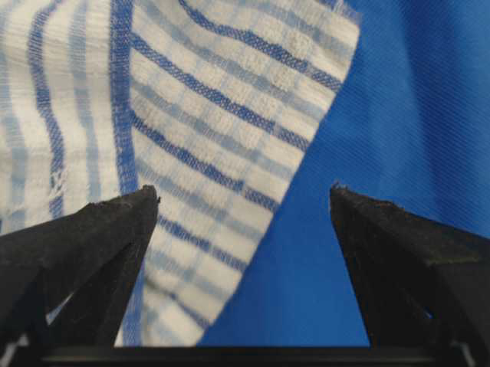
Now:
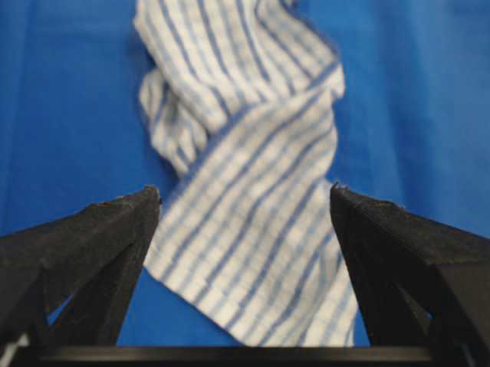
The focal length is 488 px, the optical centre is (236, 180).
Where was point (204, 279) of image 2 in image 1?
hidden
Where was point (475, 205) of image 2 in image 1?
out of view
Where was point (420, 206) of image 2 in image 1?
[457, 133]
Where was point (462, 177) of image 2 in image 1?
out of view
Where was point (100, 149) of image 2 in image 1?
out of view
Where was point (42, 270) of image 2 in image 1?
on the gripper
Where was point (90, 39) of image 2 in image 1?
out of view
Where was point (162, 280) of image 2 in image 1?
hidden
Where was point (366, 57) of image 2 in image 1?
out of view
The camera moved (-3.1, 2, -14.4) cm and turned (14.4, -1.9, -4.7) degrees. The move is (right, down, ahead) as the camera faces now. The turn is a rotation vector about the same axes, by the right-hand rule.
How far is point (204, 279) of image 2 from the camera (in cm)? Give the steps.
Same point in image 1: hidden, so can't triangulate
Depth: about 32.4 cm
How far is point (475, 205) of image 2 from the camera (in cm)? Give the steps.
Same point in image 1: out of view, so can't triangulate
Depth: about 33.5 cm
